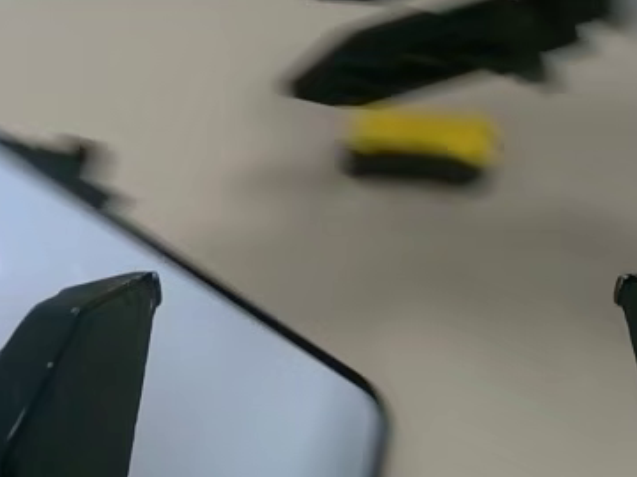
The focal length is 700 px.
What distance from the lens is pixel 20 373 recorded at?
0.07 meters

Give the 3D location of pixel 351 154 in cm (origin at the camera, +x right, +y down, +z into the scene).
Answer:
(1.6, -4.1, 33.9)

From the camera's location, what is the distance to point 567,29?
0.730ft

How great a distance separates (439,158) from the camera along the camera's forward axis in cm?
32.7

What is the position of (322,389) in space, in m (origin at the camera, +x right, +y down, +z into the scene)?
(0.001, 0.047, 0.220)

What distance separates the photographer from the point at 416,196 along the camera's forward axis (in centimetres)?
33.5

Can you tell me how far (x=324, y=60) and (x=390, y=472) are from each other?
0.14m

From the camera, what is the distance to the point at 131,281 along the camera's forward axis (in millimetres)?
95

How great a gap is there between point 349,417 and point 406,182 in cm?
15.2

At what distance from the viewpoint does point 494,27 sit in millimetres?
221

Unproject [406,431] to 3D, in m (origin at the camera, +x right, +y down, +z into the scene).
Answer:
(0.030, 0.066, 0.237)

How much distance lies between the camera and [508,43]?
22.7 cm

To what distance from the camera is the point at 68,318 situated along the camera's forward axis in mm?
75

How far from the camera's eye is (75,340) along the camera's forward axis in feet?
0.24

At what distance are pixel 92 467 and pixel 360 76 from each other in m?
0.19
